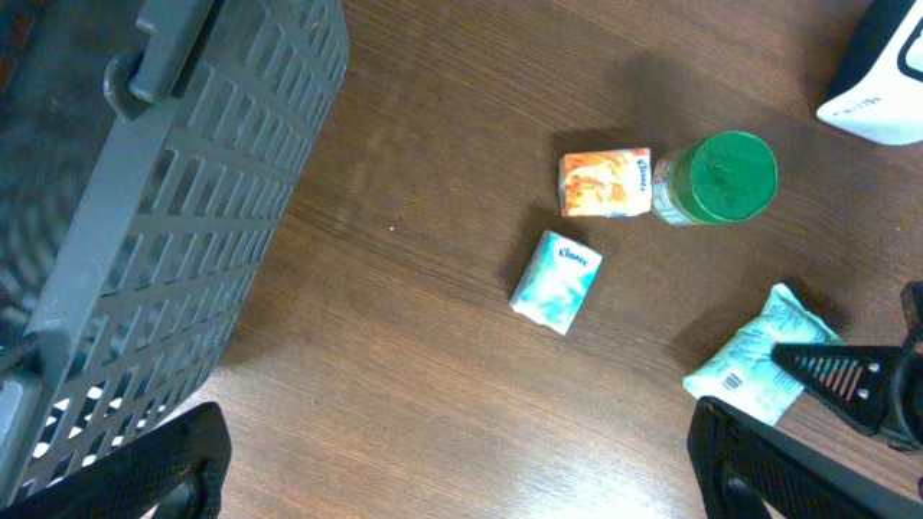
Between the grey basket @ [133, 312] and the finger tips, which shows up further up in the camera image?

the grey basket @ [133, 312]

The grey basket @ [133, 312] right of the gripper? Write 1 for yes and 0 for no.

0

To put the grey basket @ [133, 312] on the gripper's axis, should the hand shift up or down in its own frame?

down

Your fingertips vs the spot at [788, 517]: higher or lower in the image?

higher

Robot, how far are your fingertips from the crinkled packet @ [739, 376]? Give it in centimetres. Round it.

40 cm

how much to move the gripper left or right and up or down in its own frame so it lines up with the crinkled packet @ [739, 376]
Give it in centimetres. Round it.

24 cm to the right, then 20 cm down

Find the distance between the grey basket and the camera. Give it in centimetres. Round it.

21 cm

